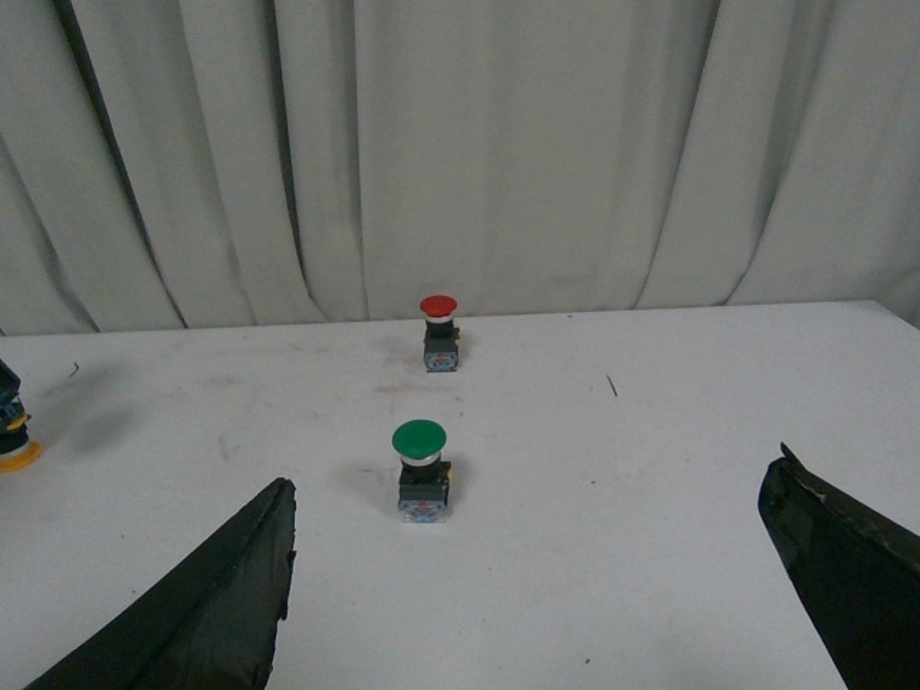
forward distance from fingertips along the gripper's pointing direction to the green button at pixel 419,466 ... 9 inches
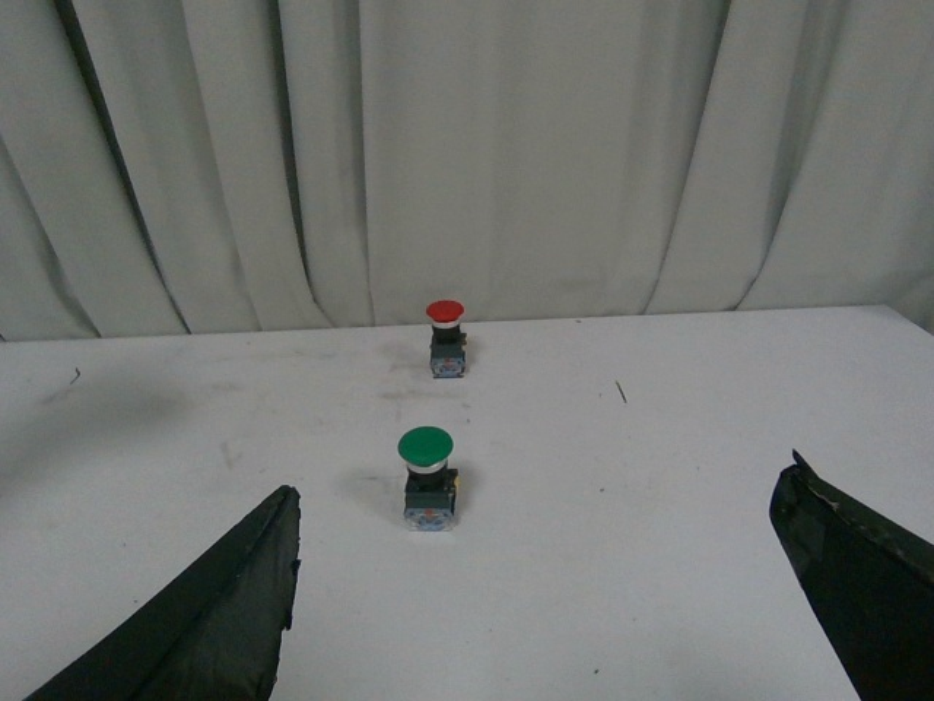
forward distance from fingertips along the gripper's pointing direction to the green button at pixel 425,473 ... 9 inches
